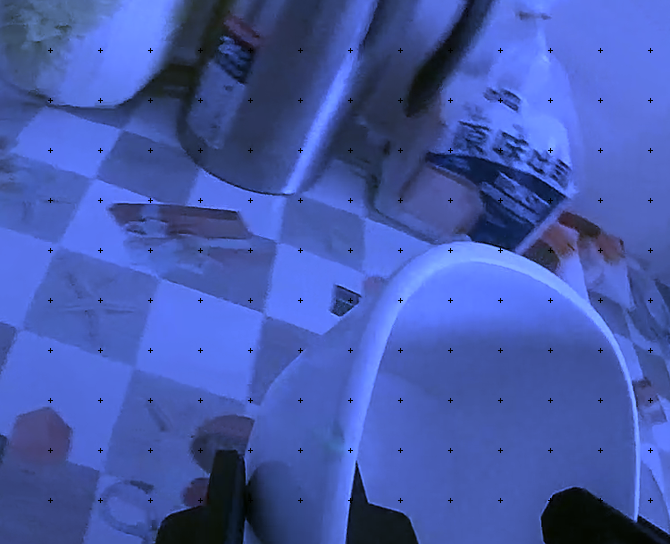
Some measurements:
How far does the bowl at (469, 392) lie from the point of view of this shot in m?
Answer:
About 0.158m
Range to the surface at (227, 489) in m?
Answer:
About 0.095m
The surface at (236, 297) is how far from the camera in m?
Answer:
About 0.335m
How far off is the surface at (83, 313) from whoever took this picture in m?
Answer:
About 0.281m
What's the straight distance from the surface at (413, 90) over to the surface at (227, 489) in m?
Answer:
About 0.276m
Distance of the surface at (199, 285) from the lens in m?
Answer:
About 0.327m
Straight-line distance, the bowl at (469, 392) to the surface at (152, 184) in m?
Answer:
About 0.280m
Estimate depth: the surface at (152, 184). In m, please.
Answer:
About 0.362m
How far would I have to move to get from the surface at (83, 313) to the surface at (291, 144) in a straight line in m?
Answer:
About 0.185m
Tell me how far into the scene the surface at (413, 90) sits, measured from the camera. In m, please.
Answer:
About 0.316m
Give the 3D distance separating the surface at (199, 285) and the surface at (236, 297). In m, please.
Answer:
About 0.024m
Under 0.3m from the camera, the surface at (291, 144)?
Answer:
No
